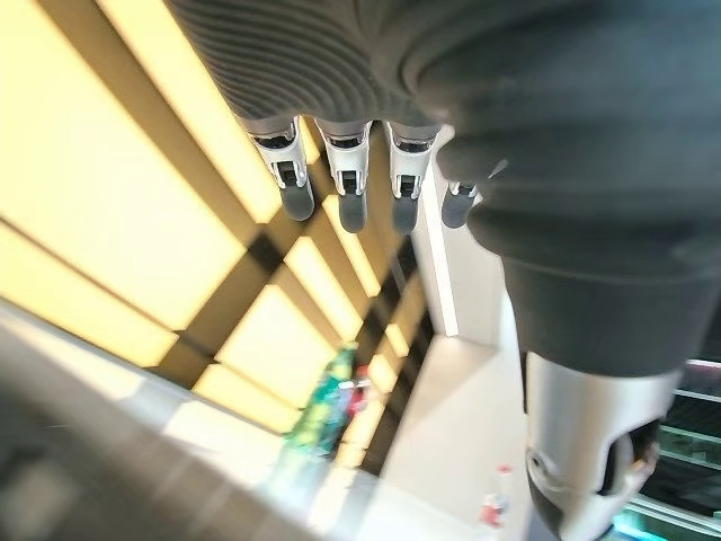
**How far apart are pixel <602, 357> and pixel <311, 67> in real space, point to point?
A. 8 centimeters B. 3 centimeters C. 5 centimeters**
A

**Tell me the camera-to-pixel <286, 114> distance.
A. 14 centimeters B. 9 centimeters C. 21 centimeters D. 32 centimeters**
B

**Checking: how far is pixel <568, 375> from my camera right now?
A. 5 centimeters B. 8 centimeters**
B

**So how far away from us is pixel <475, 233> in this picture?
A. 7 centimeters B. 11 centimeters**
A

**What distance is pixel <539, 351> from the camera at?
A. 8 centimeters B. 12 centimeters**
A

